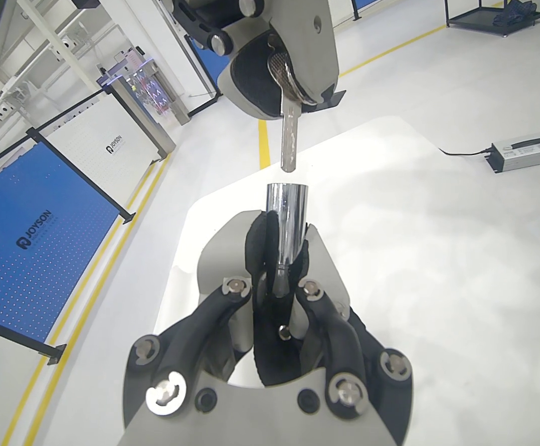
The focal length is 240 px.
The estimated depth of point column 106, row 128 from the camera is 2.78 m.
From the camera's viewpoint, the closer of the lock located at column 287, row 201 and point column 323, row 313 is point column 323, row 313.
Along the camera's viewing axis, point column 419, row 294 is 0.29 m out.
Of point column 228, row 168 and point column 387, row 7, the lower depth value goes to point column 228, row 168.
Seen from the camera, of point column 53, row 127 and point column 156, row 147 the further one is point column 156, row 147.
The distance of point column 387, row 7 from the lock located at column 287, row 201 is about 5.25 m.
